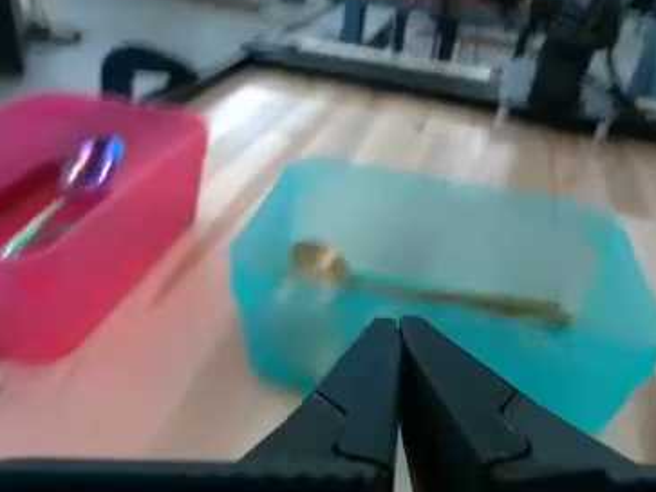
The point at (246,51) has a depth from the camera of 729 mm.
The point at (138,141) has a depth from the camera of 400 mm.
The point at (561,82) has a depth from the camera of 626 mm.
The point at (514,82) has a depth from the camera of 673 mm.
The point at (132,351) has a depth from the camera of 293 mm.
